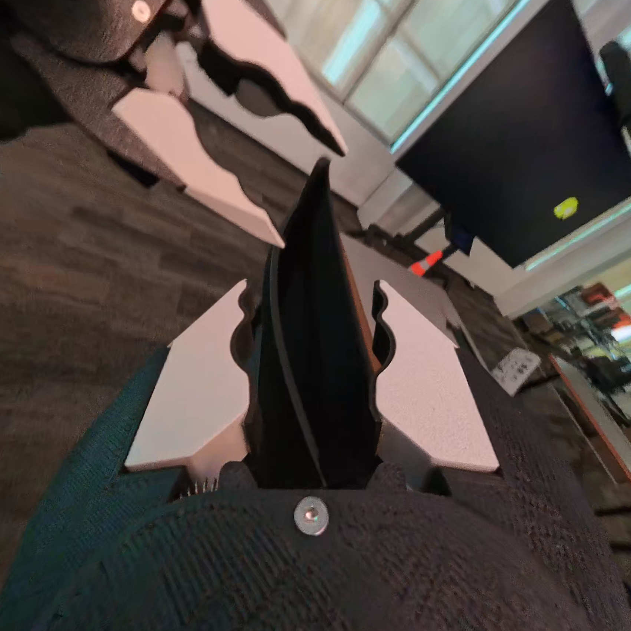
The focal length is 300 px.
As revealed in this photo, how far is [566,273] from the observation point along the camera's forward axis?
195.01 inches

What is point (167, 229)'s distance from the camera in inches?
63.74

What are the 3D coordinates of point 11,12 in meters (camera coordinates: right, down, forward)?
(-0.112, -0.112, 0.107)

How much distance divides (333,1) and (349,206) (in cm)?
178.5

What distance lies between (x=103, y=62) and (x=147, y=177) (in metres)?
0.046

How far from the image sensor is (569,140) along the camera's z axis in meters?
1.829

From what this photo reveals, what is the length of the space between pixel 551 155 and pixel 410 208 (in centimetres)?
160.4

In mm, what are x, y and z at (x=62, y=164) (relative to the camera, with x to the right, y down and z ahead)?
(-1226, -731, 1427)

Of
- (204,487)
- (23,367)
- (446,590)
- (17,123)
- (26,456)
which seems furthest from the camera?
(23,367)

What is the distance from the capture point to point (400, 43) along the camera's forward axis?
253.6 cm

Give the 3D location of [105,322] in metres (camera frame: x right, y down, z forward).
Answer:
(-0.815, 0.025, 1.159)

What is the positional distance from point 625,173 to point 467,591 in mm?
3118

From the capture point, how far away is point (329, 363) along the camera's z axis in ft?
0.847

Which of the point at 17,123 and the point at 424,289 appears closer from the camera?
the point at 17,123

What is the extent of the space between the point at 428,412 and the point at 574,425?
6.005 m

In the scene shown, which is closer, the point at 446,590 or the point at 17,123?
the point at 446,590

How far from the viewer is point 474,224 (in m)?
2.279

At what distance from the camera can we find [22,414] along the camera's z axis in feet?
2.881

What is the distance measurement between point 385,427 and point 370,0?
337.4 cm

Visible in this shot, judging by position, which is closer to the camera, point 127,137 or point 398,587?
point 398,587

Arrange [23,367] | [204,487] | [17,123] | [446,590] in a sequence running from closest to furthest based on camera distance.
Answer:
[446,590] → [204,487] → [17,123] → [23,367]

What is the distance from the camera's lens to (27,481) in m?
0.814

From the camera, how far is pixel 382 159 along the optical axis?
324.1cm
